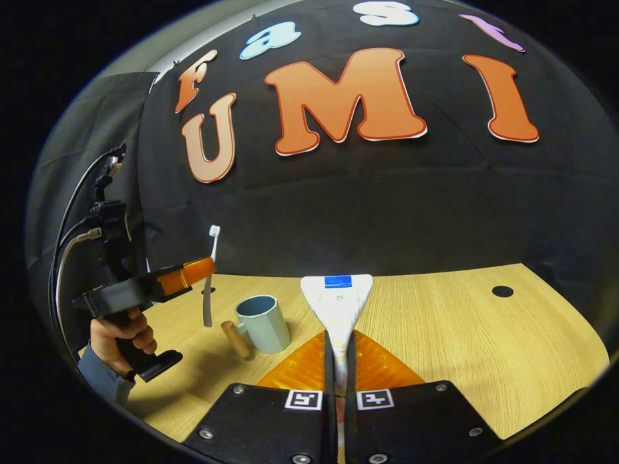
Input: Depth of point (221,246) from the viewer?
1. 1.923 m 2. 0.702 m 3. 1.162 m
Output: 2
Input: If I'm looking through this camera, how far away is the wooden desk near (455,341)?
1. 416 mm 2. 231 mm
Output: 2
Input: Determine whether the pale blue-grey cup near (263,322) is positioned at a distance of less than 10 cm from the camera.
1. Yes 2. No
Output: 2
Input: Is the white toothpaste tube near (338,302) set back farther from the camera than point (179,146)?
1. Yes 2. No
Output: 2
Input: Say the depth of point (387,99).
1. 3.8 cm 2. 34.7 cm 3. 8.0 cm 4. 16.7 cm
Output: 2
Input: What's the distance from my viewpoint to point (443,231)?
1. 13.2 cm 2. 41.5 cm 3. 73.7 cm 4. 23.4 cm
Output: 2
